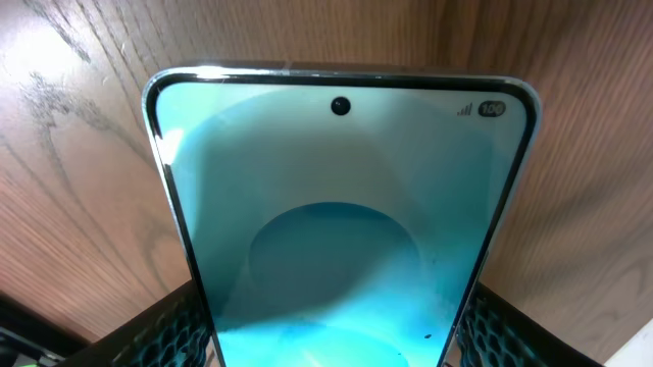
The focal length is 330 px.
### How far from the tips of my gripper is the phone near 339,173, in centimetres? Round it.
5

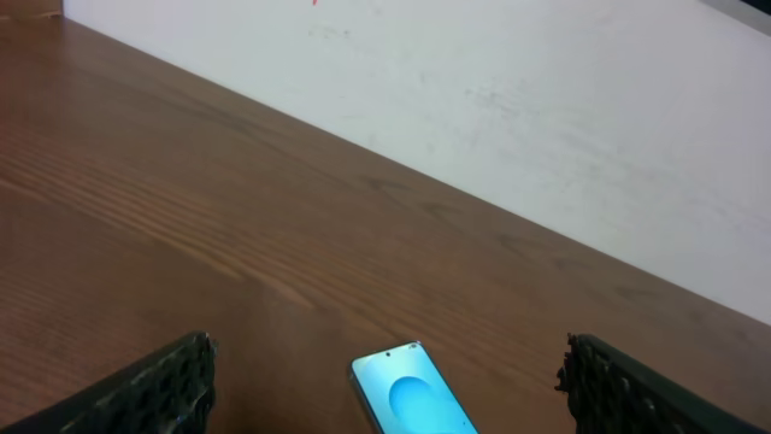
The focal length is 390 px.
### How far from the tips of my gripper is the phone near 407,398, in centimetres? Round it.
20

